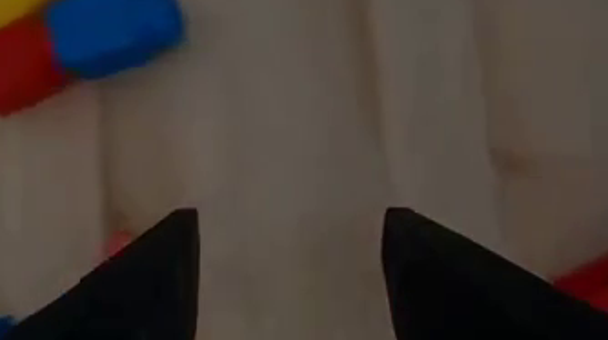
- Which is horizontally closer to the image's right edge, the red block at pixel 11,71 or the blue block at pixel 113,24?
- the blue block
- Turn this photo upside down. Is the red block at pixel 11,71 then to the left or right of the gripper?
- right
